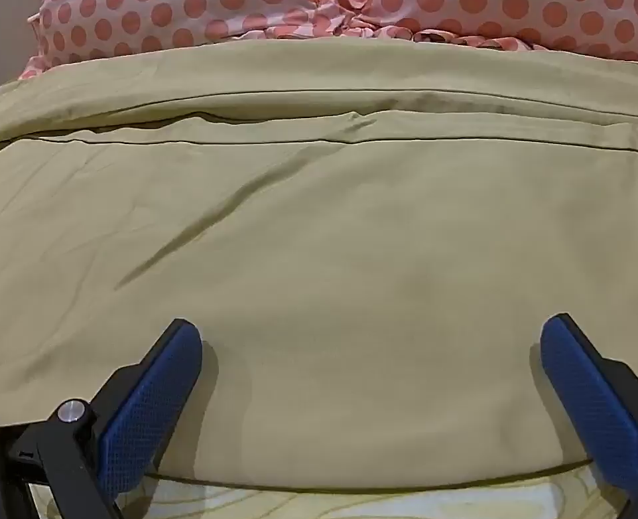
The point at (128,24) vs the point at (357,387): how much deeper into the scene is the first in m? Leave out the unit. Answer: 0.285
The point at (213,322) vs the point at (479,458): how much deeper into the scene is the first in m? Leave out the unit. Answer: 0.032
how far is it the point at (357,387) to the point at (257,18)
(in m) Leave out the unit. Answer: 0.405
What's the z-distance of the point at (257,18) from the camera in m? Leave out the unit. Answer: 0.385
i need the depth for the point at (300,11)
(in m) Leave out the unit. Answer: 0.381
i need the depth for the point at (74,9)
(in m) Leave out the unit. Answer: 0.401
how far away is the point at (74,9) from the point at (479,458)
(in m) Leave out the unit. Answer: 0.617
